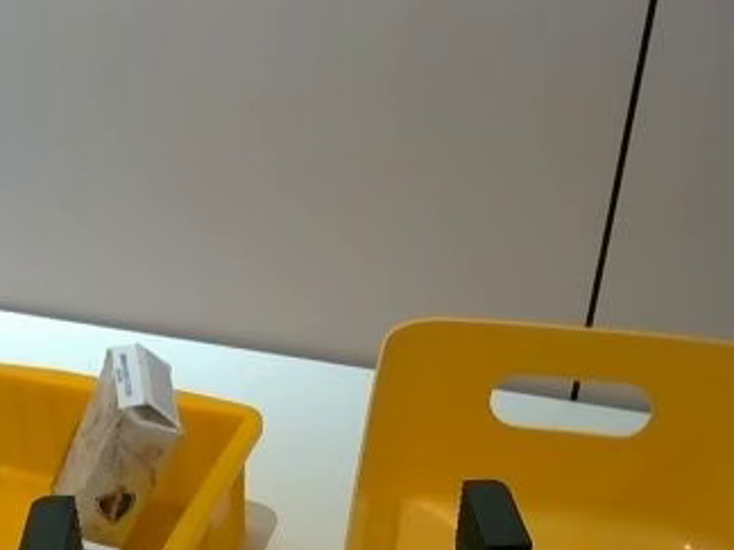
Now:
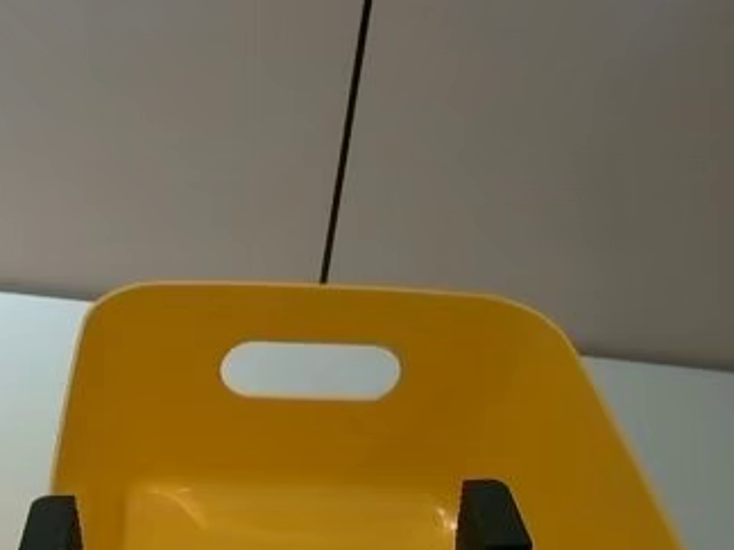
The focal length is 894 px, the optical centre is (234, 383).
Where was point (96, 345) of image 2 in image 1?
[386, 372]
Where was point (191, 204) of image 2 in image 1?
[465, 285]
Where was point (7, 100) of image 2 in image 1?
[321, 196]
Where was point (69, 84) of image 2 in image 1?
[371, 182]
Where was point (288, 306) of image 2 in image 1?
[552, 345]
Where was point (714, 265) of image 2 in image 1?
out of view
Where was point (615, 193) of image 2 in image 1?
out of view
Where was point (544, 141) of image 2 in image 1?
out of view
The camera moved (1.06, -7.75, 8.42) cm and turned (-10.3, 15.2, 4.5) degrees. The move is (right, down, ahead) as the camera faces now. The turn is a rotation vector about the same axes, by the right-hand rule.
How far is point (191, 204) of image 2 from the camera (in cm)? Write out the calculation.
Same point in image 1: (465, 285)
Lens distortion: small
Without the rotation = (465, 285) rotated by (10.3, -15.2, -4.5) degrees = (212, 113)
Parallax in y = 113 - 204 = -91 px
Pixels from centre = 113 - 383 = -270 px
Depth = (focal length · move down - pixels from centre · move ahead) / parallax = (894 · (-7.75) - (-270) · 8.42) / (-91) = (-6928.5 - (-2273.4)) / (-91) = -4655.1 / (-91) = 51.2 cm
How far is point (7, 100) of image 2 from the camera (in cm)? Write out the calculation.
Same point in image 1: (321, 196)
Lens distortion: small
Without the rotation = (321, 196) rotated by (10.3, -15.2, -4.5) degrees = (57, 18)
Parallax in y = 18 - 100 = -82 px
Pixels from centre = 18 - 383 = -365 px
Depth = (focal length · move down - pixels from centre · move ahead) / parallax = (894 · (-7.75) - (-365) · 8.42) / (-82) = (-6928.5 - (-3073.3)) / (-82) = -3855.2 / (-82) = 47.0 cm
